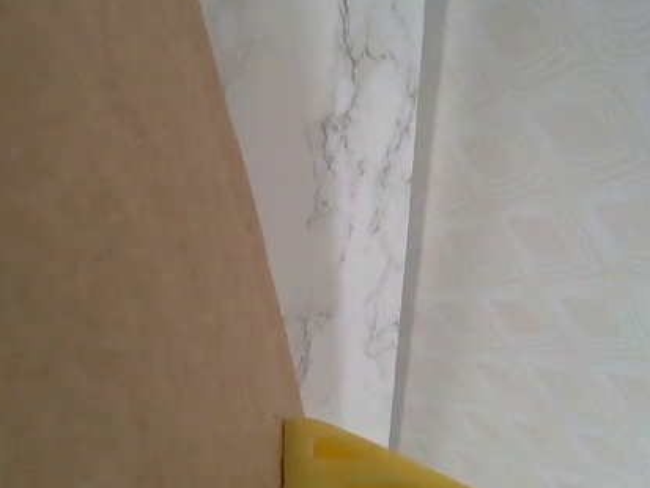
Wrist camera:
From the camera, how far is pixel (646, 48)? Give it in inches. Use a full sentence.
The z-distance from the camera to pixel (646, 48) is 8.8 inches.
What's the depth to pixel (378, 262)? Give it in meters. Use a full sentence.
The estimated depth of pixel (378, 262) from the camera is 0.302 meters.
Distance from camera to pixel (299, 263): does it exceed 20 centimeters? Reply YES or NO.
YES
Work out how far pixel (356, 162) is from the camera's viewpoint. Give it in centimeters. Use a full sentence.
Seen from the camera, pixel (356, 162) lies at a depth of 24.4 centimeters.
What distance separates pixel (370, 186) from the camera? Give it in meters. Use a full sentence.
From where the picture was taken, pixel (370, 186) is about 0.262 meters away.
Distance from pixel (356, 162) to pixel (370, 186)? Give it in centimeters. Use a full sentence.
The distance of pixel (370, 186) from pixel (356, 162) is about 2.1 centimeters.
